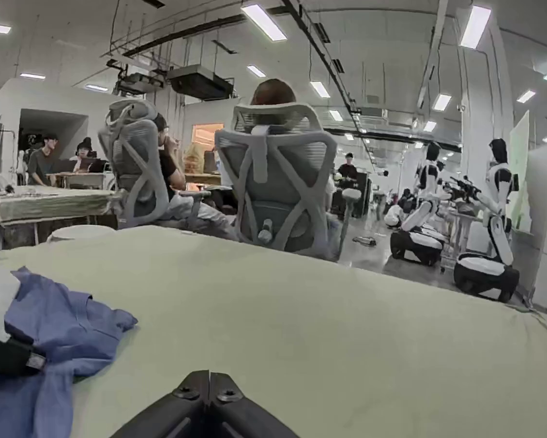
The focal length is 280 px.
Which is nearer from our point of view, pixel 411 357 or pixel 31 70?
pixel 411 357

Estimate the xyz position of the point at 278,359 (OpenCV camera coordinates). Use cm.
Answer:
(1.3, 18.9, 34.6)

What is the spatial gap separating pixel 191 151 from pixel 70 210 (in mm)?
1042

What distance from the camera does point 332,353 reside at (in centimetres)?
37.5

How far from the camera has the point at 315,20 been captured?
17.299ft

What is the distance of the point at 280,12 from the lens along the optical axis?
3788 mm

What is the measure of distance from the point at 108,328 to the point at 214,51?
24.641 ft

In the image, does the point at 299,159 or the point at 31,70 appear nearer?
the point at 299,159

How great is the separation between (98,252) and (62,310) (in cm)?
41.7

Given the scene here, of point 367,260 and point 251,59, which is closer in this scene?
point 367,260

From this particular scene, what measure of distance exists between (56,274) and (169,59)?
7.613 metres

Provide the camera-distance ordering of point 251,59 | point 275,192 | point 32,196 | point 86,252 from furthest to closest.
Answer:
1. point 251,59
2. point 32,196
3. point 275,192
4. point 86,252

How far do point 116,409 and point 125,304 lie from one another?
256 mm

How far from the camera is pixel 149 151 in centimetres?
128.3

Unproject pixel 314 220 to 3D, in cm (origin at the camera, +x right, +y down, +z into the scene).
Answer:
(17.2, 0.5, 115.8)

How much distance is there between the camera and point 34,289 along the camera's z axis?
1.147 ft

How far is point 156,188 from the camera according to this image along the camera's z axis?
136.1 centimetres

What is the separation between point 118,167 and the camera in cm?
139.3

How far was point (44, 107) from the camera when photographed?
14.474 ft

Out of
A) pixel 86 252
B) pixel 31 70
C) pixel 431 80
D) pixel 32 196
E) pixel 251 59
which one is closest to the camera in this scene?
pixel 86 252

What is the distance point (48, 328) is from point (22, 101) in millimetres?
6675

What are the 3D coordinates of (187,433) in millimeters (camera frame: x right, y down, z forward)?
(-23, 66, 64)

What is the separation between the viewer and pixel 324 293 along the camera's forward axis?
0.622 m
